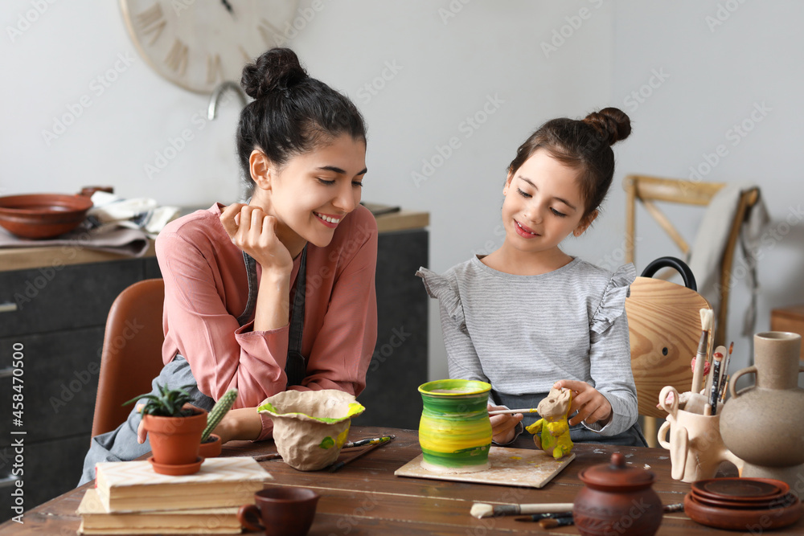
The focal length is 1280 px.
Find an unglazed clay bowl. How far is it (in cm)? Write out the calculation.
Position in the image: (310, 425)
Edge pixels: (273, 435), (365, 409)
Size in pixels = √((365 - 273)² + (435 - 409)²) = 96 px
Physical size ≈ 12.5 cm
Distance = focal length · physical size / size in pixels = 1280 · 12.5 / 96 = 166.7 cm
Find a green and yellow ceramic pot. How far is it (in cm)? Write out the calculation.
Position in the image: (455, 426)
Edge pixels: (454, 379), (455, 472)
Size in pixels = √((455 - 454)² + (472 - 379)²) = 93 px
Physical size ≈ 12.0 cm
Distance = focal length · physical size / size in pixels = 1280 · 12.0 / 93 = 165.2 cm
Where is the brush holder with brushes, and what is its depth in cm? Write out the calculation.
Position in the image: (692, 441)
Edge pixels: (662, 390), (714, 476)
Size in pixels = √((714 - 662)² + (476 - 390)²) = 100 px
Physical size ≈ 12.8 cm
Distance = focal length · physical size / size in pixels = 1280 · 12.8 / 100 = 163.8 cm
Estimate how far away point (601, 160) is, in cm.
205.7
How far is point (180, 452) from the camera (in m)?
1.513
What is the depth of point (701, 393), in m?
1.689
